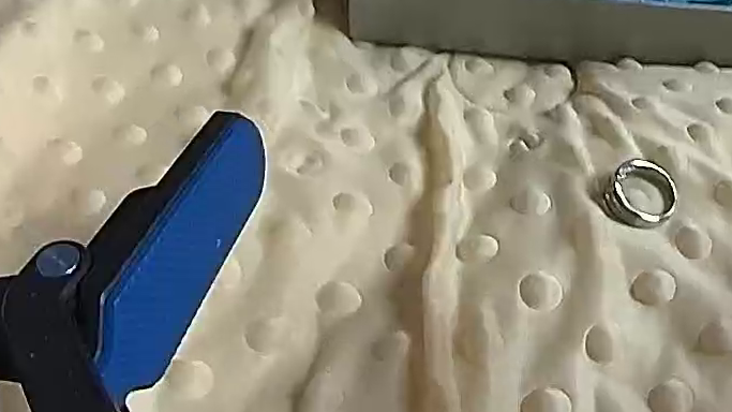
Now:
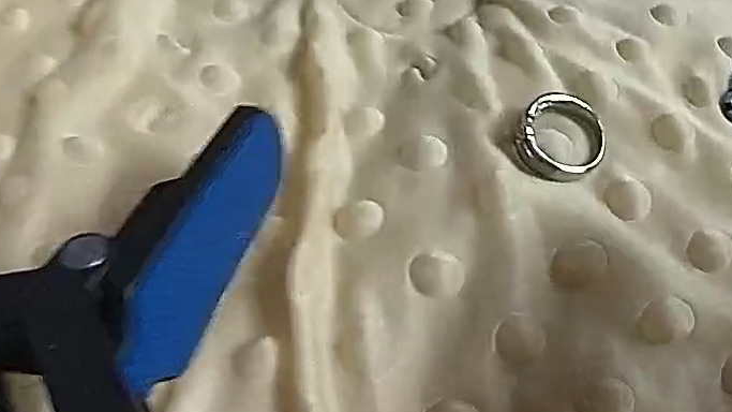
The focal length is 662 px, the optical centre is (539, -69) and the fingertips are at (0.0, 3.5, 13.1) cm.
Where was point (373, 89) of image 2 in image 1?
[487, 155]
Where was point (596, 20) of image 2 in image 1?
[670, 109]
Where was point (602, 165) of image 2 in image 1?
[674, 217]
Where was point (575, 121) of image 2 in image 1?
[653, 183]
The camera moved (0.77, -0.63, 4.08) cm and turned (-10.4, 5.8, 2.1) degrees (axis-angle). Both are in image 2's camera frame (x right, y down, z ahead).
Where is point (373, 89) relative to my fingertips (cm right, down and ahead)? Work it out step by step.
Match in image 1: (487, 155)
Lens distortion: small
Corrected for the turn = (487, 155) rotated by (10.4, -5.8, -2.1) degrees = (428, 32)
Shift in y = 32 - 89 = -57 px
Pixels from centre = 32 - (-69) = 101 px
Depth = (focal length * move down - pixels from centre * move ahead) / shift = (662 * (-0.63) - 101 * 4.08) / (-57) = (-417.06 - 412.08) / (-57) = -829.14 / (-57) = 14.5 cm
Right of the camera ≈ -3.8 cm
Down from the camera ≈ 3.6 cm
Offset = (right, down, depth) - fingertips = (-3.8, 3.6, 14.5) - (0.0, 3.5, 13.1) = (-3.8, 0.1, 1.4) cm
Between the fingers? maybe
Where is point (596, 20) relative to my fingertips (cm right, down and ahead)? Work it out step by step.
Match in image 1: (670, 109)
Lens distortion: too large to triangulate
Estimated depth ≈ 18.4 cm
Right of the camera = (x - centre x) * depth / focal length = (596 - 539) * 18.4 / 662 = 1.6 cm
Down from the camera = (y - centre y) * depth / focal length = (20 - (-69)) * 18.4 / 662 = 2.5 cm
Offset = (right, down, depth) - fingertips = (1.6, 2.5, 18.4) - (0.0, 3.5, 13.1) = (1.6, -1.0, 5.3) cm
Between the fingers? no
